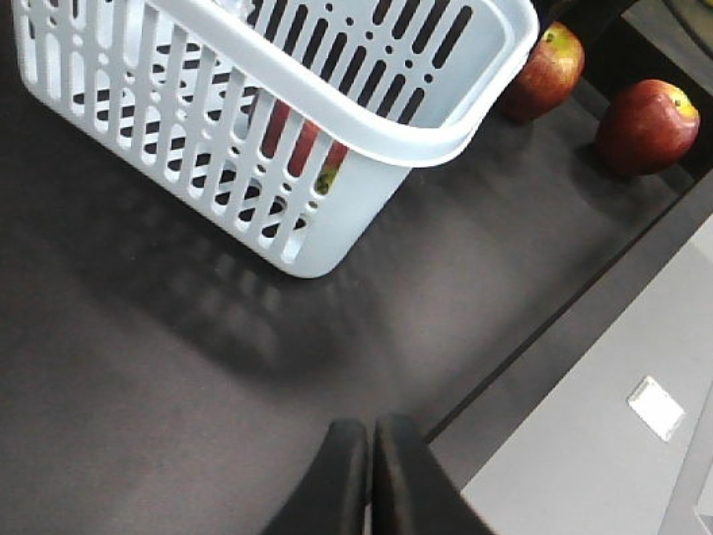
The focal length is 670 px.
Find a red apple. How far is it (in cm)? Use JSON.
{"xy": [650, 124], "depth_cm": 56.2}
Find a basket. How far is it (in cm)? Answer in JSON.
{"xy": [227, 124], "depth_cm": 33.0}
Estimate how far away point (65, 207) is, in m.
0.371
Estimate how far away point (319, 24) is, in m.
0.513
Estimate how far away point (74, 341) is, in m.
0.331
